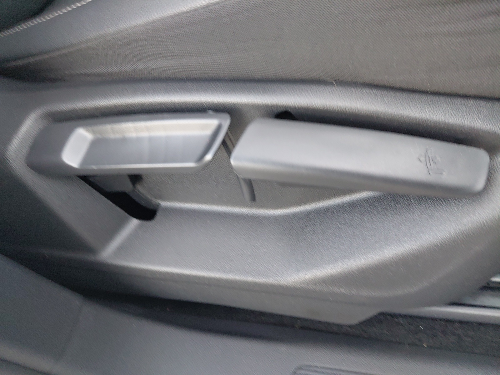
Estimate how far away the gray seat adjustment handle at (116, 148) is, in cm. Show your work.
Opposite edges: (30, 149), (222, 140)
Physical size ≈ 14.5 cm
Size in pixels = √((222 - 30)² + (149 - 140)²) = 192 px
Focal length ≈ 360 px
Distance from the camera = focal length × physical size / size in pixels = 360 × 14.5 / 192 = 27.2 cm
